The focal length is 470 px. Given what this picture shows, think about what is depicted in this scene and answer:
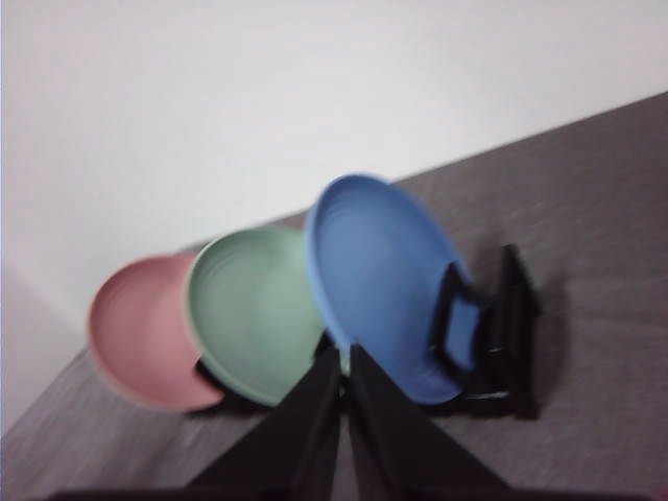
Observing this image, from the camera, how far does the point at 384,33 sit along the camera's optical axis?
0.663 meters

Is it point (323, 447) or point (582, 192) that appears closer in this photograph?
point (323, 447)

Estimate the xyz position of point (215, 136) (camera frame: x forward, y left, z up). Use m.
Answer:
(0.811, 0.218, 0.194)

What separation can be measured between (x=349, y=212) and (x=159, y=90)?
0.540m

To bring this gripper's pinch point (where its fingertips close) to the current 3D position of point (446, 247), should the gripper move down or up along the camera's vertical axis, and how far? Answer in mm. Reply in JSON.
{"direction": "up", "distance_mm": 31}

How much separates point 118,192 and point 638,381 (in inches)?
35.35

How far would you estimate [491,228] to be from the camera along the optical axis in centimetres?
56.9

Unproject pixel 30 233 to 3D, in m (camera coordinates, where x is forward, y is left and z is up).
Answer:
(1.016, 0.670, 0.034)

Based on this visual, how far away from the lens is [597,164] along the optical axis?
1.850 ft

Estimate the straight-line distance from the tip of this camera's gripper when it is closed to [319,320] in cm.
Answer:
38.8

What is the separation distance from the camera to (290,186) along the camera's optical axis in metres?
0.853

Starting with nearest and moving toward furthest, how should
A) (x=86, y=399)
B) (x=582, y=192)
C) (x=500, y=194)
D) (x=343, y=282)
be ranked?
(x=343, y=282) < (x=582, y=192) < (x=500, y=194) < (x=86, y=399)

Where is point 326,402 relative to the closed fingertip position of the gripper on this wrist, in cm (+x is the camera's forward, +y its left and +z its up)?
(-3.1, 0.4, 0.0)

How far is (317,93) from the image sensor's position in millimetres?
736

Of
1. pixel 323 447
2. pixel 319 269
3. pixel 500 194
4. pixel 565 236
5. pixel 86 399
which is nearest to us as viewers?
pixel 323 447

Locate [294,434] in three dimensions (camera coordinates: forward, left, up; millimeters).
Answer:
(80, 8, -31)

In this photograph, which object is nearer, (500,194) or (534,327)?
(534,327)

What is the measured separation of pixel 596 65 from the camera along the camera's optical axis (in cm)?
62.4

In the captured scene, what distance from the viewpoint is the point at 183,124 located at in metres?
0.808

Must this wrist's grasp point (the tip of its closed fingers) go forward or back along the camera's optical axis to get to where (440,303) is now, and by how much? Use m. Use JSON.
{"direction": "forward", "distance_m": 0.261}

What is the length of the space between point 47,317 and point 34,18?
0.578 meters

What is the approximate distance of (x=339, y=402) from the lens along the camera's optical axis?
4.37 inches

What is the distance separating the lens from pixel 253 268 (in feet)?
1.636

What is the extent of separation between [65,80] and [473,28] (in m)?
0.664

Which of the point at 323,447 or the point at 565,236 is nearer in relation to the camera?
the point at 323,447

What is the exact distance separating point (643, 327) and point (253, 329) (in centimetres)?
33.9

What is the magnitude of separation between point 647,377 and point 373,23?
21.49 inches
